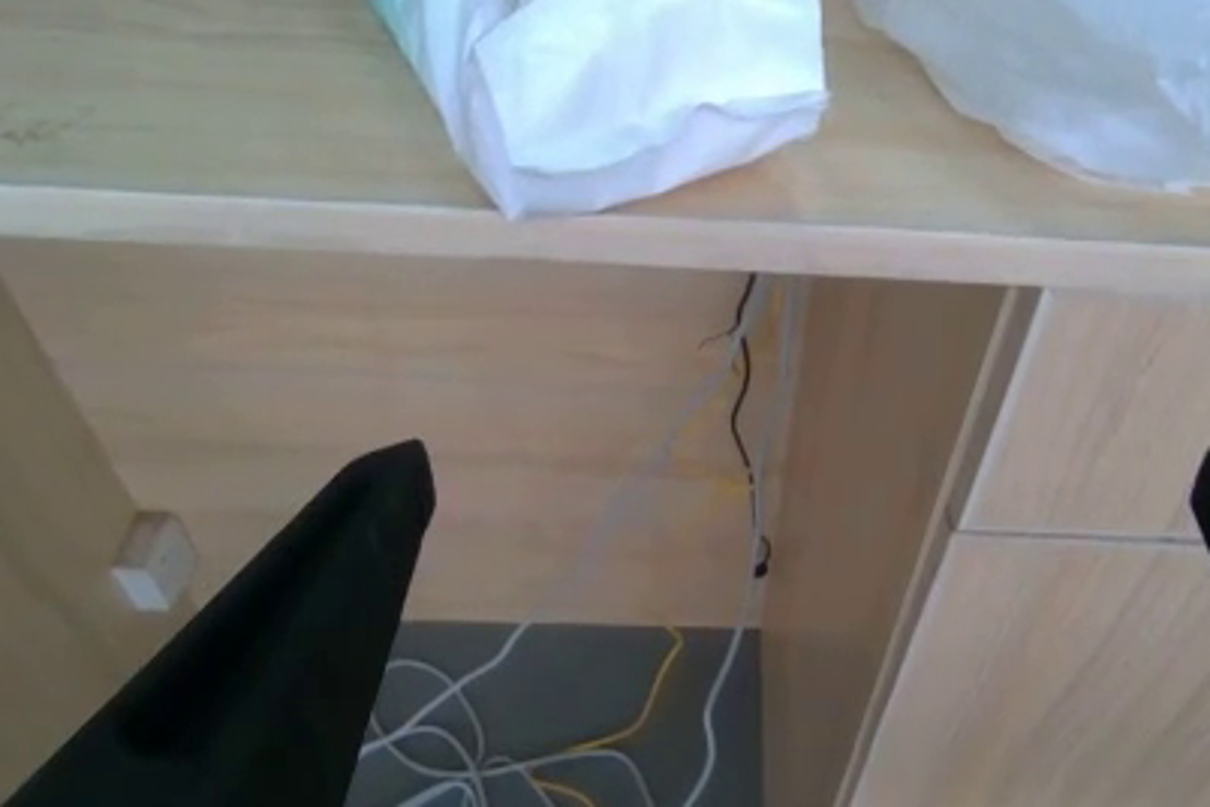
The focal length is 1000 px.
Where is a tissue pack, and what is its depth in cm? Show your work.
Pixel: (600, 58)
Opposite edges: (422, 85), (826, 85)
Span in the image = 826 - 422 = 404 px
Actual span ≈ 12.2 cm
Depth = focal length * actual span / span in the image = 1000 * 12.2 / 404 = 30.2 cm
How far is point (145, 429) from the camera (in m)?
1.036
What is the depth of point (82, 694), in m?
1.050
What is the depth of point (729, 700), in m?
1.266
